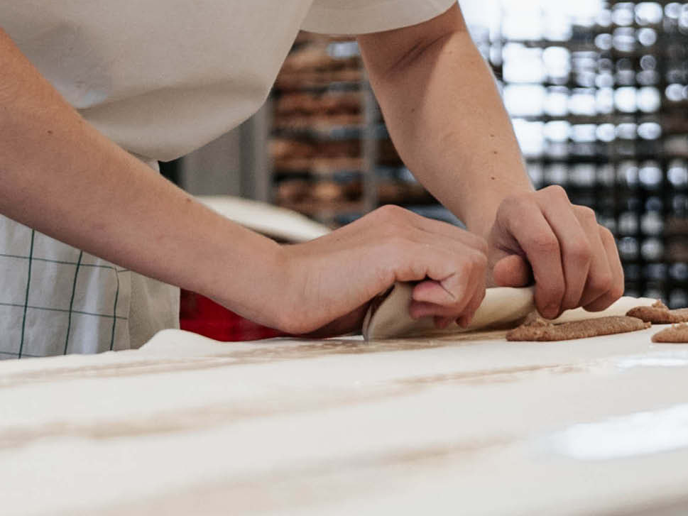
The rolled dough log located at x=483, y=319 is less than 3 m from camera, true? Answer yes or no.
yes

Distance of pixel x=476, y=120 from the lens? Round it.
1.6 m

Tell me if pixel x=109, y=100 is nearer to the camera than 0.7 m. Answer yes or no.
no

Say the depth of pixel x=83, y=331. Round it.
1.4 m

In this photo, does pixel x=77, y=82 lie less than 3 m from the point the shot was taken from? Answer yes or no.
yes

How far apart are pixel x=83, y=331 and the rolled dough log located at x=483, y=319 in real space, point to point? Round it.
0.3 m

